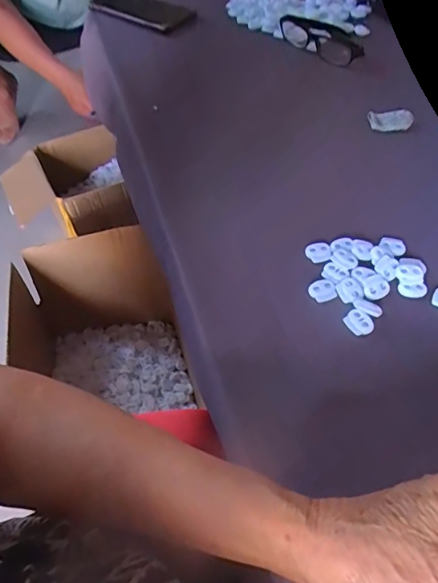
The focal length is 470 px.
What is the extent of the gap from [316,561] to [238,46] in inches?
28.87

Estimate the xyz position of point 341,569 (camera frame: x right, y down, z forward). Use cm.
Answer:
(5.3, 12.0, 20.4)

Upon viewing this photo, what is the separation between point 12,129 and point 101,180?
2.183 feet

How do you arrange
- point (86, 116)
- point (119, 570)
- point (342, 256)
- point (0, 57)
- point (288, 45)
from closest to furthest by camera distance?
1. point (119, 570)
2. point (342, 256)
3. point (288, 45)
4. point (86, 116)
5. point (0, 57)

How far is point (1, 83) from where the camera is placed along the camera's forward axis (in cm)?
144.9

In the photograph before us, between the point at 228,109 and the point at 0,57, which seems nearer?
the point at 228,109

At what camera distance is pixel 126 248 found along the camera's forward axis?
80.0 centimetres

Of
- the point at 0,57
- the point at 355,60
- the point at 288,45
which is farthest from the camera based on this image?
the point at 0,57

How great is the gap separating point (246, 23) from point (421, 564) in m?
0.739

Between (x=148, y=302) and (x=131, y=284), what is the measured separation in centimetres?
6.4

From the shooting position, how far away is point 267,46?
713 mm

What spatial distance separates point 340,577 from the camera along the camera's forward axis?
20.4 centimetres

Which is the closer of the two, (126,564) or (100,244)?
(126,564)

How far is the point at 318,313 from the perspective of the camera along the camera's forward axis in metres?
0.380

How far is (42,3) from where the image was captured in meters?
1.256

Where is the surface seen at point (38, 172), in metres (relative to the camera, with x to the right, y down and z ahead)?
(-0.421, -0.278, 1.091)

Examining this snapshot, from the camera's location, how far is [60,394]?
0.917 feet

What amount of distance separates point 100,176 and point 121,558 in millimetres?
986

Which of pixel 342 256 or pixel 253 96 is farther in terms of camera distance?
pixel 253 96

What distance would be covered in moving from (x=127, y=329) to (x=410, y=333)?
650mm

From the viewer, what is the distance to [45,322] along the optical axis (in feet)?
2.768

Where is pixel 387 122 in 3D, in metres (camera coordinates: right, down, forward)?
(0.191, -0.193, 0.537)

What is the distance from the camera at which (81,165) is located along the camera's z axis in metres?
1.128
